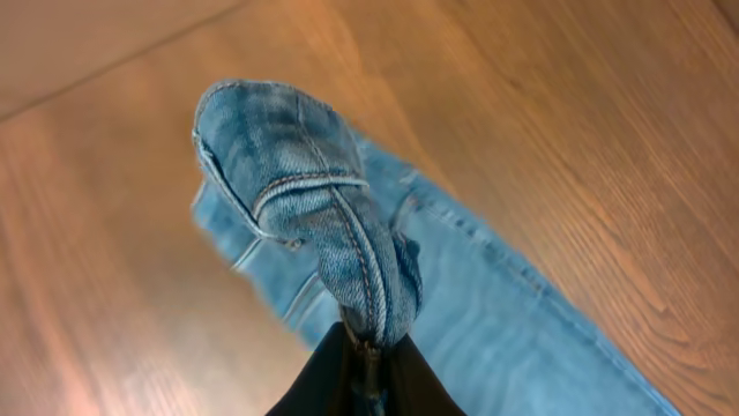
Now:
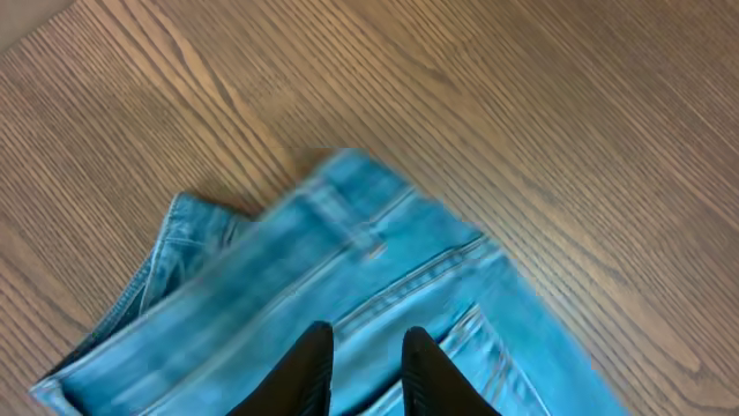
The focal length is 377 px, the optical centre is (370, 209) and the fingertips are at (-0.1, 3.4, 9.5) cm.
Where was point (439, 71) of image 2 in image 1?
[515, 80]
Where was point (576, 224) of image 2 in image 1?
[595, 199]
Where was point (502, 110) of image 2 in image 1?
[554, 113]
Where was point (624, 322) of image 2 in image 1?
[617, 271]
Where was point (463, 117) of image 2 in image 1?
[527, 113]
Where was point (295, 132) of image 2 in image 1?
[412, 104]
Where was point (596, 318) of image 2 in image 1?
[599, 264]
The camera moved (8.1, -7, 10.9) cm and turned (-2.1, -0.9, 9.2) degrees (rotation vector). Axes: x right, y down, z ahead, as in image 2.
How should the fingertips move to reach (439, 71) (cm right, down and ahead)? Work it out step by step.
In image 1: (515, 80)
Lens distortion: small
With the camera's turn undone = (515, 80) rotated by (2.1, 0.9, -9.2) degrees = (500, 41)
Disparity in x = 500 - 439 = 61 px
Pixels from centre = 500 - 370 = 130 px
Depth = (focal length * move right - pixels from centre * move ahead) / disparity = (377 * 8.1 - 130 * 10.9) / 61 = (3053.7 - 1417) / 61 = 1636.7 / 61 = 26.8 cm
Right of the camera = (x - centre x) * depth / focal length = (439 - 370) * 26.8 / 377 = 4.9 cm
Down from the camera = (y - centre y) * depth / focal length = (71 - 209) * 26.8 / 377 = -9.8 cm
From the fingertips = (right, down, depth) - fingertips = (4.9, -9.8, 26.8) - (-0.1, 3.4, 9.5) = (5.0, -13.2, 17.3) cm
If I closed now, would that point be between the fingertips? no
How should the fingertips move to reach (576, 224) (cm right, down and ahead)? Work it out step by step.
In image 1: (595, 199)
Lens distortion: small
With the camera's turn undone = (595, 199) rotated by (2.1, 0.9, -9.2) degrees = (598, 148)
Disparity in y = 148 - 224 = -76 px
Pixels from centre = 148 - 209 = -61 px
Depth = (focal length * move down - pixels from centre * move ahead) / disparity = (377 * (-7) - (-61) * 10.9) / (-76) = (-2639 - (-664.9)) / (-76) = -1974.1 / (-76) = 26.0 cm
Right of the camera: about 14.3 cm
Down from the camera: about 1.1 cm
From the fingertips = (right, down, depth) - fingertips = (14.3, 1.1, 26.0) - (-0.1, 3.4, 9.5) = (14.4, -2.3, 16.5) cm
If I closed now, would that point be between the fingertips? no
